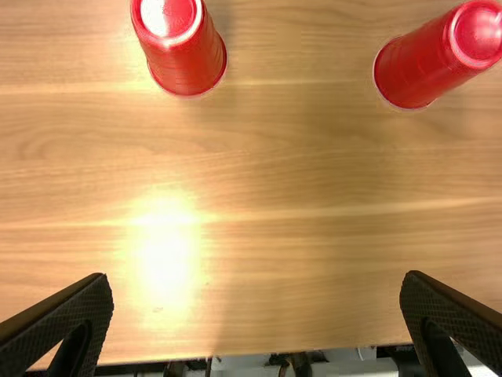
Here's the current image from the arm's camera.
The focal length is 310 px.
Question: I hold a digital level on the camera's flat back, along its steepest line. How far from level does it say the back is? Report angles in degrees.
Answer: 5

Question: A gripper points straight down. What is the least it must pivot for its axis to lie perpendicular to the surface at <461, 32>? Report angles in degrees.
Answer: 4

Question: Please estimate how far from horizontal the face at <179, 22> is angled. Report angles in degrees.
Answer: 3

